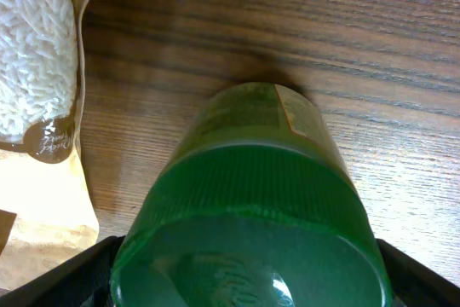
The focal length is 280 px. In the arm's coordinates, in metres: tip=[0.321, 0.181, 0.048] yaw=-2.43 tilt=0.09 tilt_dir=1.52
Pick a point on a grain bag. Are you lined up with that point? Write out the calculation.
Grain bag: pixel (34, 222)
Where the gripper would land: (248, 169)
Error right in the image ~ -0.121 m
Error up in the image ~ -0.033 m
Image right, in the arm's axes = (cos(yaw), sin(yaw)) = (cos(-2.43), sin(-2.43)) = (-0.757, -0.653)
Image up, in the arm's axes = (-sin(yaw), cos(yaw)) = (0.653, -0.757)
Move = error right * image right + error up * image up = -0.121 * (-0.757, -0.653) + (-0.033) * (0.653, -0.757) = (0.070, 0.104) m
Goal = tip + move = (0.321, 0.181) + (0.070, 0.104) = (0.391, 0.285) m
Length of the move = sqrt(0.070**2 + 0.104**2) = 0.125 m
Lined up (within 0.02 m)? 0.125 >= 0.02, so no
